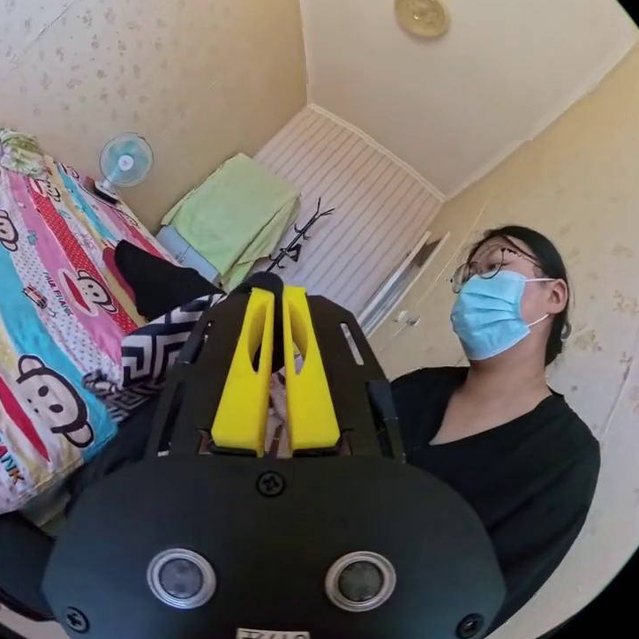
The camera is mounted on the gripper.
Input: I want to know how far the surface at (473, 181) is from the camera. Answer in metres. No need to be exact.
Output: about 2.47 metres
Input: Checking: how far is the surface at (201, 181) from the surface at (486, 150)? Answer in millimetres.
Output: about 3365 millimetres
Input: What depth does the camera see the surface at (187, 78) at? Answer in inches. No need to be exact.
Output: about 50 inches
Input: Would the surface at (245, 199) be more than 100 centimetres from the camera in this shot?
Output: yep
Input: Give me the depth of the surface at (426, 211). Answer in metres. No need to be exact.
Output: about 3.19 metres
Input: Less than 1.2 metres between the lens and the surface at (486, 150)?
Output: nope
